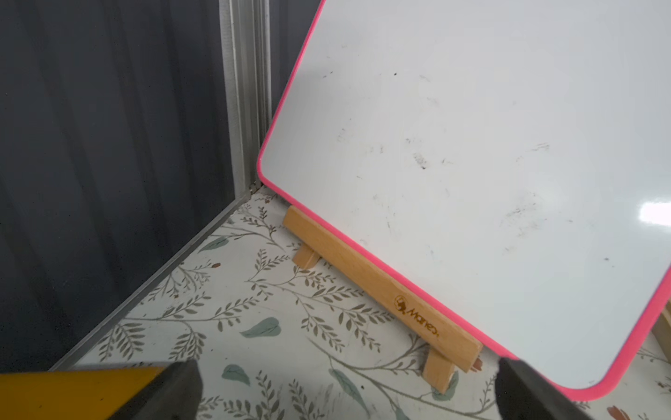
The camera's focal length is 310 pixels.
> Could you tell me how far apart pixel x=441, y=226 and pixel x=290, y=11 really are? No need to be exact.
31 centimetres.
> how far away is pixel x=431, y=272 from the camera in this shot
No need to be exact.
24 centimetres.
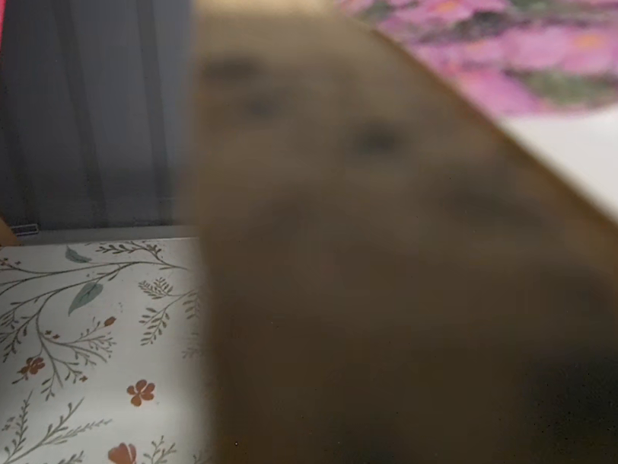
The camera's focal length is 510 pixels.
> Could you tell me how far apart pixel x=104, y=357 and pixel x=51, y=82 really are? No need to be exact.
19 centimetres.
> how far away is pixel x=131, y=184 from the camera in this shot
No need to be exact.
42 centimetres.
